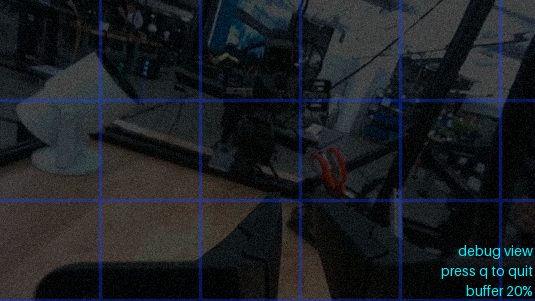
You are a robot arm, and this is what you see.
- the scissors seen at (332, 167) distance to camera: 54 cm
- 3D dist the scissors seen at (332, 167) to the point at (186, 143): 43 cm
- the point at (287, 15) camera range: 158 cm
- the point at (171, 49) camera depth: 476 cm
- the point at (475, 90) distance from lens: 457 cm
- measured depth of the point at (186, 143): 77 cm
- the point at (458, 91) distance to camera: 463 cm
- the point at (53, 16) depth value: 329 cm
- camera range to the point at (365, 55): 478 cm
